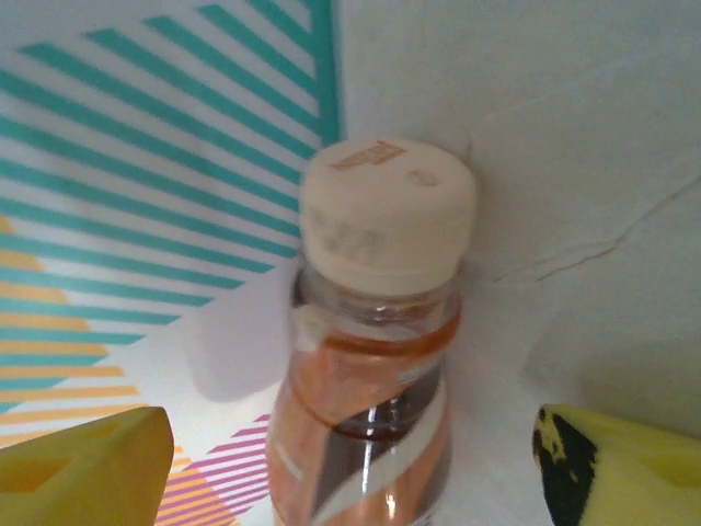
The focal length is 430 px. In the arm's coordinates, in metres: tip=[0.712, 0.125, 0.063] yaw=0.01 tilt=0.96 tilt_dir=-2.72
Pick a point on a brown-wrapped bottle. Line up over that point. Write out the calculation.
Brown-wrapped bottle: at (367, 362)
Going straight down, the gripper lands at: (373, 410)
Error right in the image: about -0.005 m
Error up in the image: about 0.012 m
Image right, in the arm's axes = (cos(yaw), sin(yaw)) = (cos(0.01), sin(0.01)) = (1.000, 0.010)
Image up, in the arm's axes = (-sin(yaw), cos(yaw)) = (-0.010, 1.000)
Move = error right * image right + error up * image up = -0.005 * (1.000, 0.010) + 0.012 * (-0.010, 1.000) = (-0.005, 0.012) m
Target = tip + move = (0.712, 0.125) + (-0.005, 0.012) = (0.707, 0.137) m
Length of the move = sqrt((-0.005)^2 + 0.012^2) = 0.013 m
Lined up before the move (within 0.02 m)? 0.013 < 0.02, so yes
